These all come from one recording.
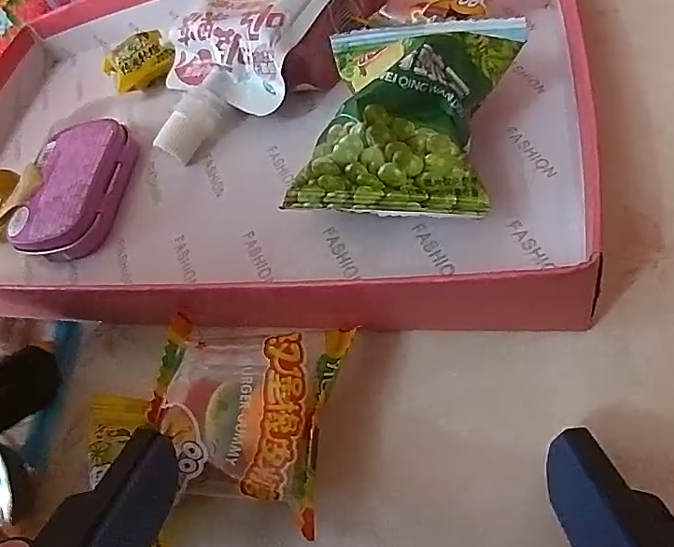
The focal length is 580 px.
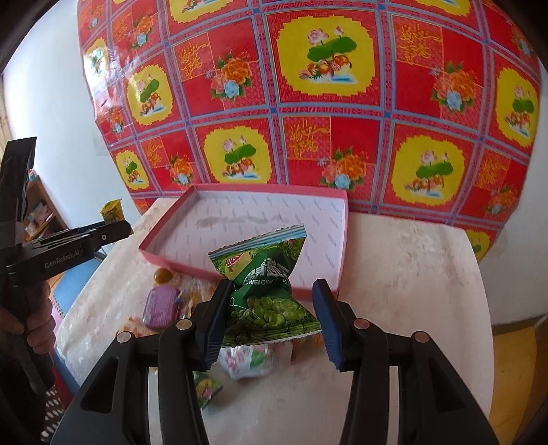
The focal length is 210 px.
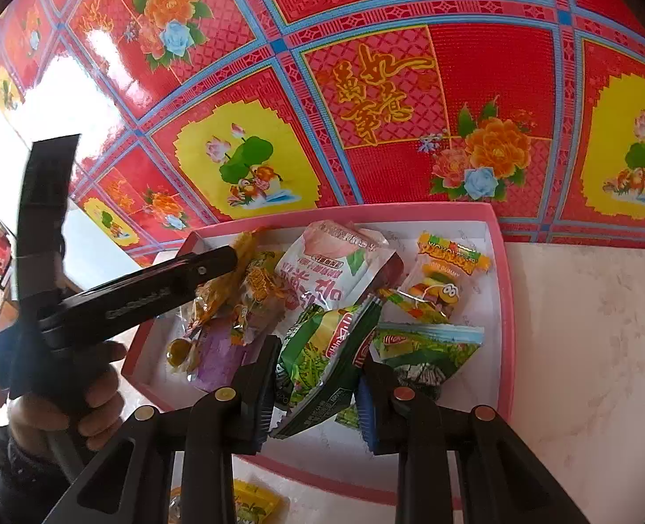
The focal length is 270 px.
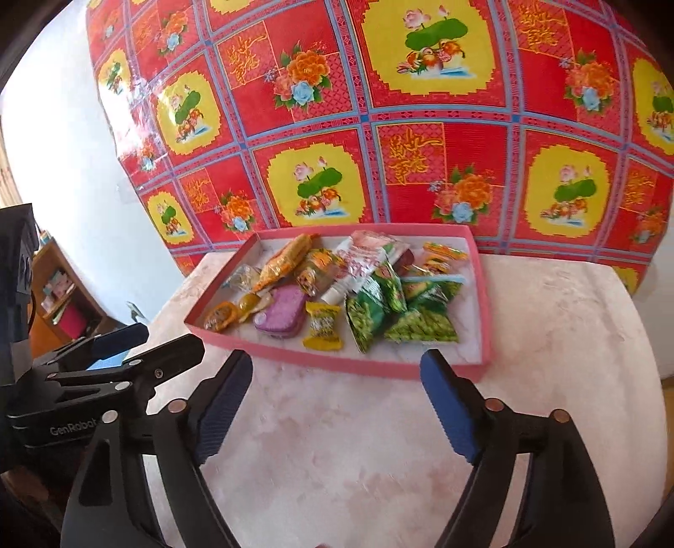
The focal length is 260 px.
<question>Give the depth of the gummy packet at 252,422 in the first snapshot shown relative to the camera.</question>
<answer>~0.123 m</answer>
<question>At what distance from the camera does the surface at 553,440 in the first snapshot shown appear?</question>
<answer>~0.109 m</answer>
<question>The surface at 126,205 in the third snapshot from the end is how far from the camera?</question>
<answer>~0.529 m</answer>
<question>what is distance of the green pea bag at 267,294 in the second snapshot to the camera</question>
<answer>~0.104 m</answer>
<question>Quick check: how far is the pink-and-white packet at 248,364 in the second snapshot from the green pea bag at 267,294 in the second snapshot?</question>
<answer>~0.085 m</answer>
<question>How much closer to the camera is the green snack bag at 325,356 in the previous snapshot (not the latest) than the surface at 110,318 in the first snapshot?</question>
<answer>0.086 m</answer>
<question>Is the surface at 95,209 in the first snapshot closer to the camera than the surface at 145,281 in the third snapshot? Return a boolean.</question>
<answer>false</answer>
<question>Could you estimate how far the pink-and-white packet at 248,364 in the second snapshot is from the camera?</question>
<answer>~0.142 m</answer>
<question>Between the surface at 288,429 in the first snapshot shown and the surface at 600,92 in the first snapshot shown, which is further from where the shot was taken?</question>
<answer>the surface at 600,92 in the first snapshot shown</answer>
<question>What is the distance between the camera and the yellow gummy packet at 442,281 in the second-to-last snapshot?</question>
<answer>~0.143 m</answer>
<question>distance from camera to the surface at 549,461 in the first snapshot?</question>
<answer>~0.110 m</answer>
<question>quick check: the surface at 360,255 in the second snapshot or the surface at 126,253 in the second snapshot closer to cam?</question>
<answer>the surface at 360,255 in the second snapshot</answer>
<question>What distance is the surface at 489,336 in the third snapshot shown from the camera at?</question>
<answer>~0.131 m</answer>
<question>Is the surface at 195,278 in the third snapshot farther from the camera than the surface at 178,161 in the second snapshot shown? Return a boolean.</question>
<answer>false</answer>
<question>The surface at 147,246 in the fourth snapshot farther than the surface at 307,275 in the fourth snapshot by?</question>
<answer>~0.231 m</answer>
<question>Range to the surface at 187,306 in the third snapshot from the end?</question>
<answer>~0.204 m</answer>
